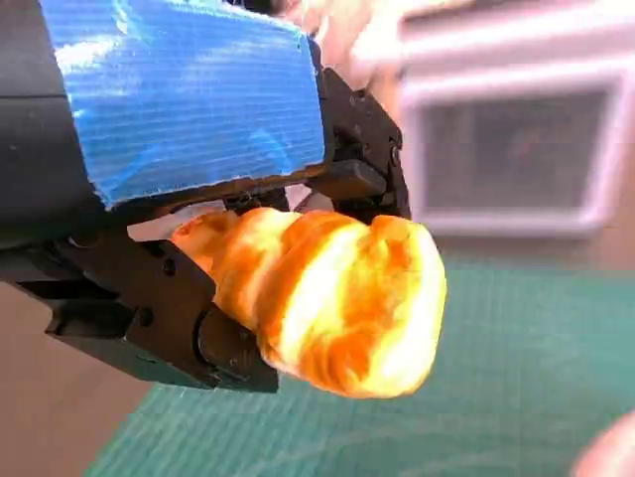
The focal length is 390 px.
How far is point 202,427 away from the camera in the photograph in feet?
0.798

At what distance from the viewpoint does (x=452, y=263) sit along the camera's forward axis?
31.1cm

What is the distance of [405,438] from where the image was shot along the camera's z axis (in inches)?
8.32

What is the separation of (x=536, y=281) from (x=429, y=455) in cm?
15.0

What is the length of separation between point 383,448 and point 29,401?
0.872 ft

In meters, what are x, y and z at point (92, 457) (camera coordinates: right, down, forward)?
(-0.141, 0.136, 0.242)

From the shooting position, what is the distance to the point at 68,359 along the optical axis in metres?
0.317

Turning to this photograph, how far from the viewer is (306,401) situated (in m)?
0.242

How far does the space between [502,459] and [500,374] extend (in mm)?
50

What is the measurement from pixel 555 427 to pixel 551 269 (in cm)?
12.3

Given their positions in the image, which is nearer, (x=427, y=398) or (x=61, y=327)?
(x=61, y=327)

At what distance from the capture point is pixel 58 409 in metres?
0.278

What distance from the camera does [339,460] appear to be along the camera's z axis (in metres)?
0.210

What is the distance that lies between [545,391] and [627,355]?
0.054m

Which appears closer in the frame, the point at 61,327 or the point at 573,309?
the point at 61,327

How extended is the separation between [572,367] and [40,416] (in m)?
0.355

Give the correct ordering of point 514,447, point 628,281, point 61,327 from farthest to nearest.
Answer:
point 628,281 → point 514,447 → point 61,327

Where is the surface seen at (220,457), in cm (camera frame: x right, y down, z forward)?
(-5.6, 12.6, 22.5)

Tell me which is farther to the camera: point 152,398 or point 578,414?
point 152,398

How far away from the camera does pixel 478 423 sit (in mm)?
209

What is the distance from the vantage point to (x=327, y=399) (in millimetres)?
240

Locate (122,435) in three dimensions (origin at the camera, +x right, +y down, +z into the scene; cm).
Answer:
(-12.6, 12.6, 25.0)

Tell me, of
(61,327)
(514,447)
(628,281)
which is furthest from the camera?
(628,281)
